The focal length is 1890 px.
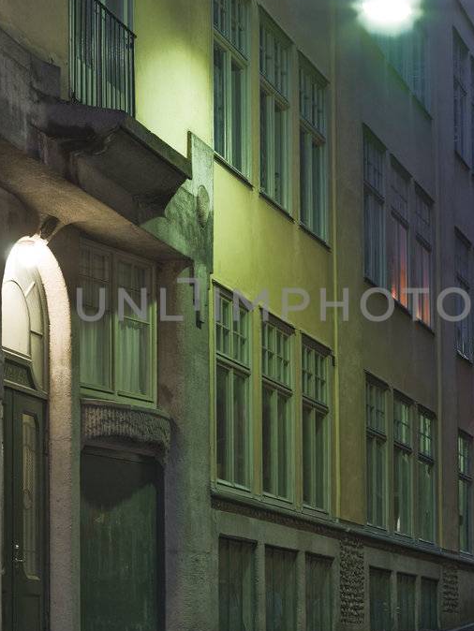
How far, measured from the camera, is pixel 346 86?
28.1 m

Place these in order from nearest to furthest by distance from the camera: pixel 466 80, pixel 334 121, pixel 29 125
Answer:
pixel 29 125, pixel 334 121, pixel 466 80

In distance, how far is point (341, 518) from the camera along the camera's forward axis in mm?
26995

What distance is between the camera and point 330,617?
1037 inches

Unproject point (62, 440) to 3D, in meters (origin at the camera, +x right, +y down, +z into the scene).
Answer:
(-1.66, 1.19, 18.08)

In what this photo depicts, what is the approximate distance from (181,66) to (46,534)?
18.3 feet

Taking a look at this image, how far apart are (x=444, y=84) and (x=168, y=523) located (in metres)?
17.6

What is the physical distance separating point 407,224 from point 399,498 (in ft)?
15.6

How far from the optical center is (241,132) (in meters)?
23.3

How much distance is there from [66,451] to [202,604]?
10.4ft

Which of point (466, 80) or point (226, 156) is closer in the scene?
point (226, 156)

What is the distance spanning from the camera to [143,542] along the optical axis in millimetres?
19867

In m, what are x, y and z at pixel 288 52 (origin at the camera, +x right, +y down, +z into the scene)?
(0.70, -3.53, 25.38)

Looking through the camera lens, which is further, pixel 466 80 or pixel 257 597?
pixel 466 80

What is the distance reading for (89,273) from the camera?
18998mm

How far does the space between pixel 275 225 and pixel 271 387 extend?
6.84 ft

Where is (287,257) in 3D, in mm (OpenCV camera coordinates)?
(657, -754, 24767)

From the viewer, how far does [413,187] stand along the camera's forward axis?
108 feet

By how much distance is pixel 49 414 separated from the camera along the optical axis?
18127 millimetres

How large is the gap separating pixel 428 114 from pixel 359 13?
595cm

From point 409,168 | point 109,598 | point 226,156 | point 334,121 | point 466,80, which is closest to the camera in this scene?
point 109,598

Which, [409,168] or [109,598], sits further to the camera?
[409,168]

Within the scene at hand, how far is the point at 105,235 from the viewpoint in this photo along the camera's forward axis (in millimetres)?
18927
